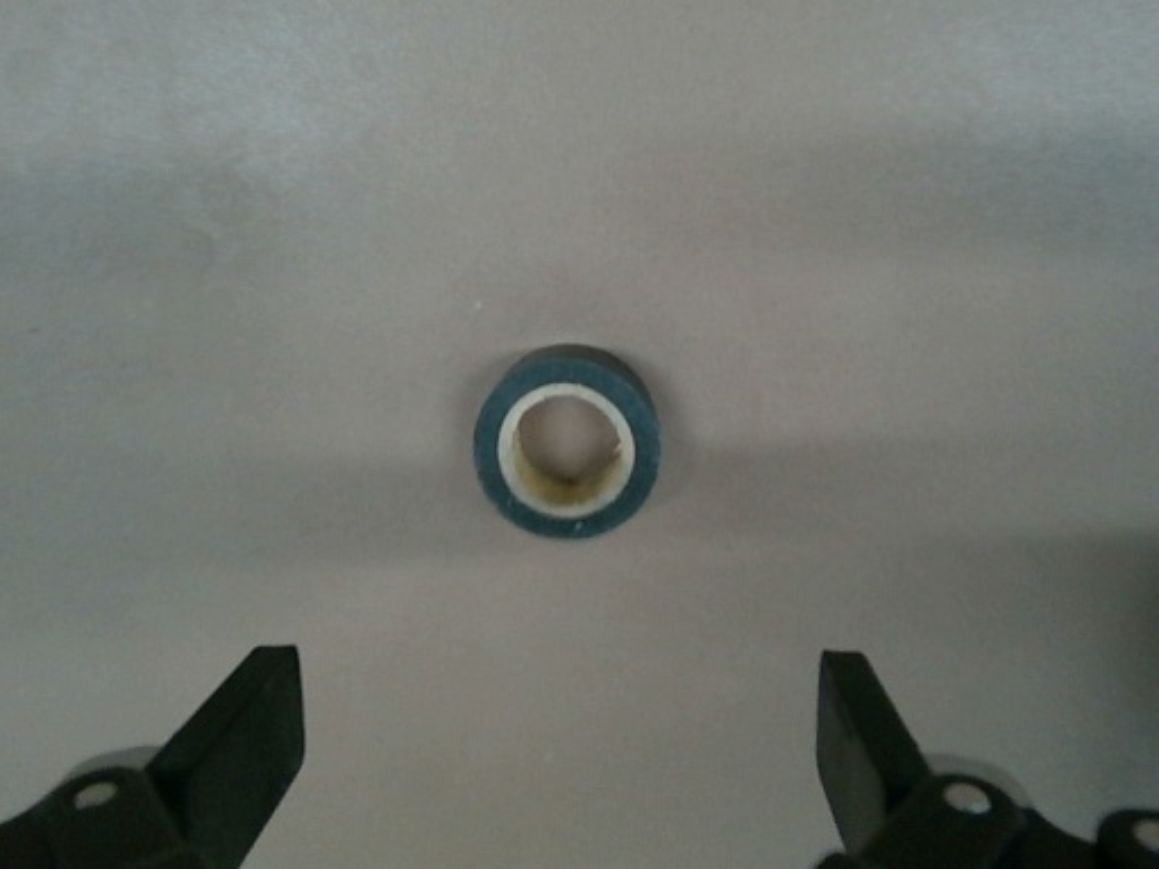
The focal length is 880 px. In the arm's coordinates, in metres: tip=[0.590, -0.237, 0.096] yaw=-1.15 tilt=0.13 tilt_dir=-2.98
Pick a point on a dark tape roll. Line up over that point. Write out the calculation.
Dark tape roll: pixel (574, 441)
Spot straight below the gripper: (588, 529)
Error right in the picture ≈ -0.005 m
Error up in the picture ≈ 0.022 m
Picture right, in the arm's axes = (cos(yaw), sin(yaw)) = (cos(-1.15), sin(-1.15)) = (0.408, -0.913)
Picture up, in the arm's axes = (-sin(yaw), cos(yaw)) = (0.913, 0.408)
Move = error right · picture right + error up · picture up = -0.005 · (0.408, -0.913) + 0.022 · (0.913, 0.408) = (0.018, 0.014) m
Goal = tip + move = (0.590, -0.237) + (0.018, 0.014) = (0.608, -0.223) m
Length of the move = √(0.018² + 0.014²) = 0.023 m
Lined up already (within 0.02 m)? 0.023 ≥ 0.02, so no
